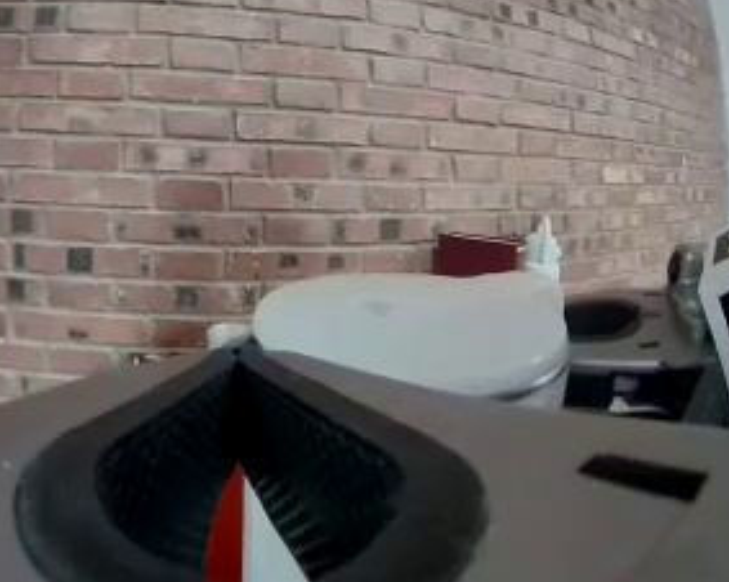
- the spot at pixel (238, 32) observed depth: 513 millimetres
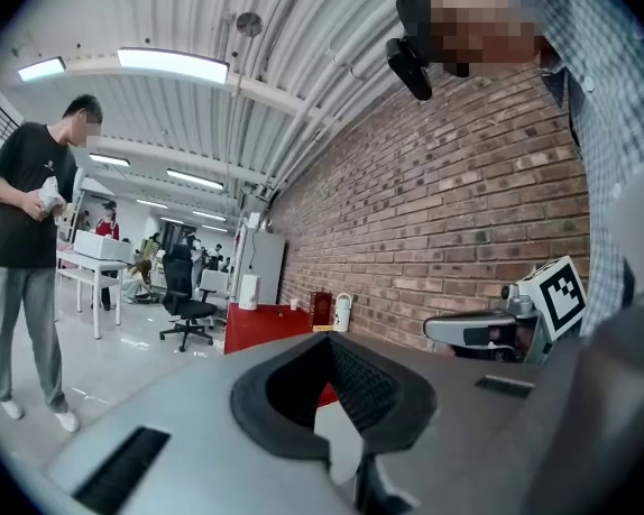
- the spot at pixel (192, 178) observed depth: 2656 millimetres
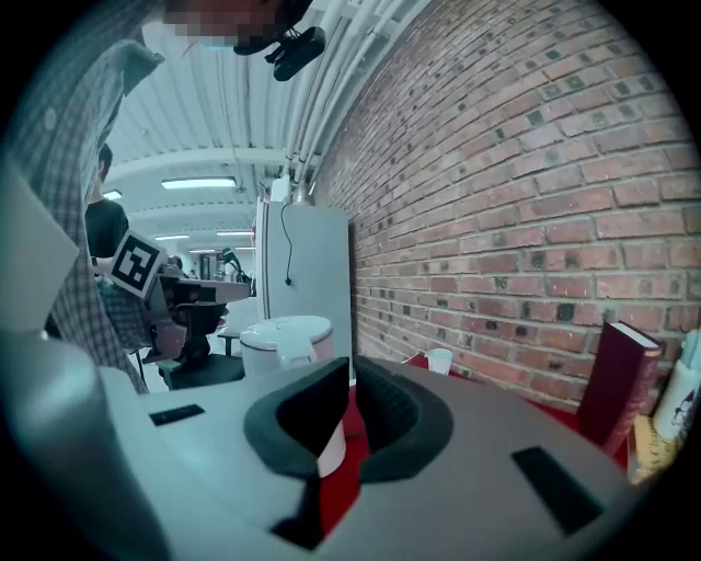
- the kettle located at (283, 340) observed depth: 170 millimetres
